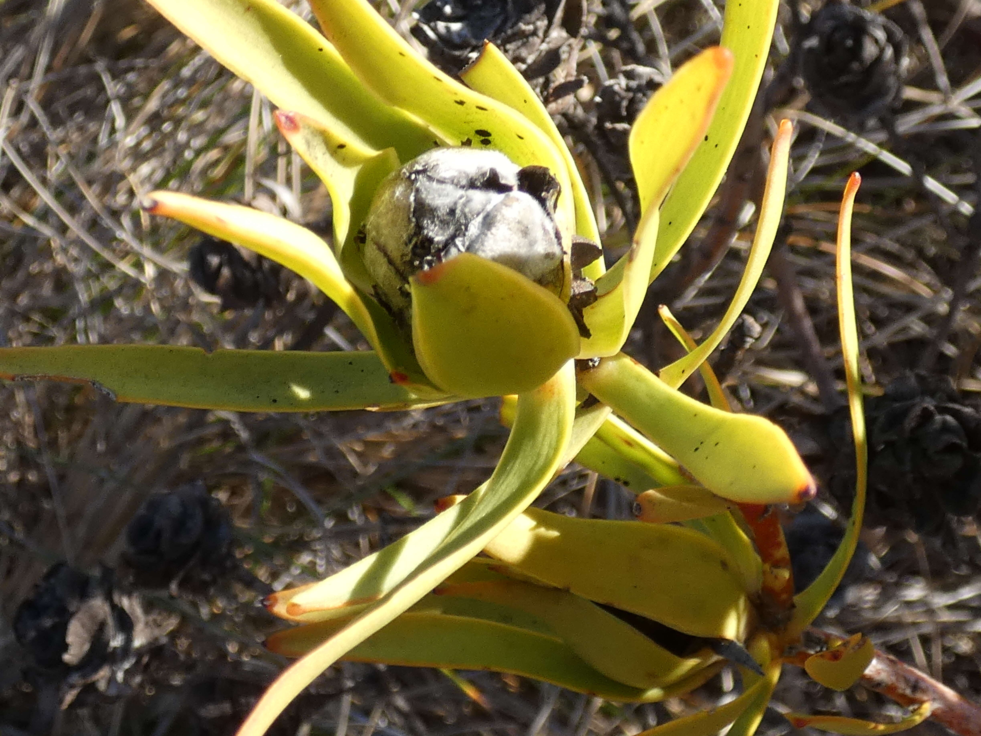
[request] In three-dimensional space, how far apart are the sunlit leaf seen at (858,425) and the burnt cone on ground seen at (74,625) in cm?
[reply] 12.5 cm
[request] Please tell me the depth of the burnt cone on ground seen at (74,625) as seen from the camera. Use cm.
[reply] 21.3 cm
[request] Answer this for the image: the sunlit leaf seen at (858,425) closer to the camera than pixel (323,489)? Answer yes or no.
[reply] Yes
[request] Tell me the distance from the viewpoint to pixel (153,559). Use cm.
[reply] 21.8 cm
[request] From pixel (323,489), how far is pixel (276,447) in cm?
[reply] 1.4 cm
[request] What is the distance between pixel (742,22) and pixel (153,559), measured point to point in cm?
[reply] 12.9 cm
